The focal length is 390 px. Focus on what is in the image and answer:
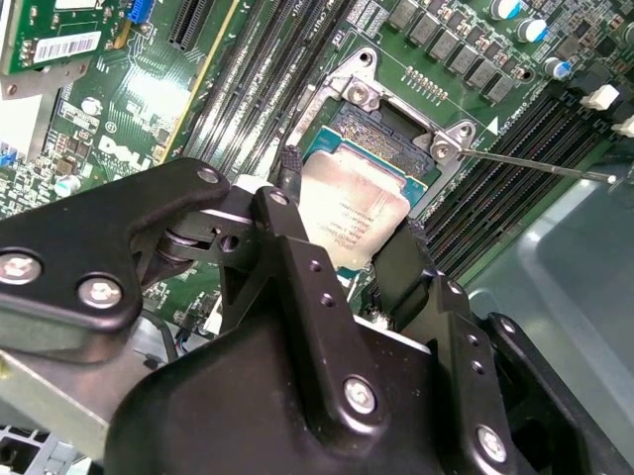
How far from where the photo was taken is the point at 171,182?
95mm

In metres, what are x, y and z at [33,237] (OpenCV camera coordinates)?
(-0.045, 0.000, 0.062)

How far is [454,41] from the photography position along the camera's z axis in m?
0.153

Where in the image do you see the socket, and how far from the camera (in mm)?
(381, 123), 175 mm

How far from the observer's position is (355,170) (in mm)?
138

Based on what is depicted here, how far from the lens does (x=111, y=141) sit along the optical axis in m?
0.185

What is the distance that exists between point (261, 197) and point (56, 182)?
14.4 cm

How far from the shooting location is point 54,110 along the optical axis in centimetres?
17.8

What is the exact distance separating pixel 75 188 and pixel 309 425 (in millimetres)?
190

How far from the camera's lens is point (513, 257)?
20.4cm

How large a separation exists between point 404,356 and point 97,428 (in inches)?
2.35

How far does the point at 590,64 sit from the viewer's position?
0.163 metres

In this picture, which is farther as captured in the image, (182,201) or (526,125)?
(526,125)

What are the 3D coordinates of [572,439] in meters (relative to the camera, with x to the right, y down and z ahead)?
(0.055, 0.043, 0.083)

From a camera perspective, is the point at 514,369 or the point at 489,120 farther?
the point at 489,120

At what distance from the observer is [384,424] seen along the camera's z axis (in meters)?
0.060

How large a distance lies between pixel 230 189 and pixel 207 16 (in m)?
0.088

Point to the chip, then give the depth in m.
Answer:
(352, 214), 0.146 m

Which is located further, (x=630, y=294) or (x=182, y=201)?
(x=630, y=294)
